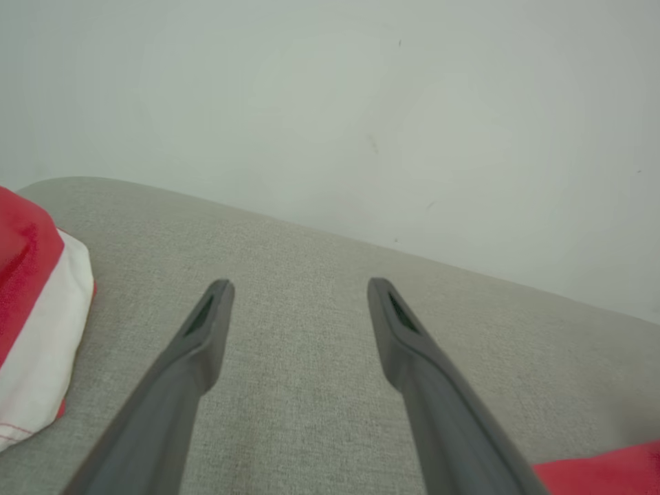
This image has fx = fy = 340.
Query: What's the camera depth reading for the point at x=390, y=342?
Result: 3.2 inches
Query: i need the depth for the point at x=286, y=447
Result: 6.7 inches
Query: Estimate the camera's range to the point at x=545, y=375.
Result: 11.7 inches
